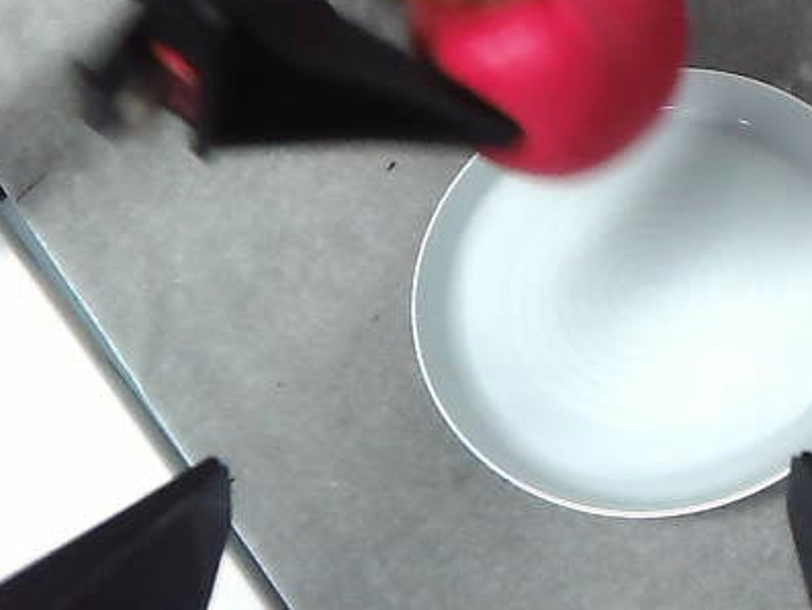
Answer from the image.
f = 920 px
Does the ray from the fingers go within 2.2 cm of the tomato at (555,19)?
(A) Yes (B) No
B
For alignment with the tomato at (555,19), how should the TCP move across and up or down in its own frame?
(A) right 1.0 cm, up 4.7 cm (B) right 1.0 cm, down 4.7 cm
A
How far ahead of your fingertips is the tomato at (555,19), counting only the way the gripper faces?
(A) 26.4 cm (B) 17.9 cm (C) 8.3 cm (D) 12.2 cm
D
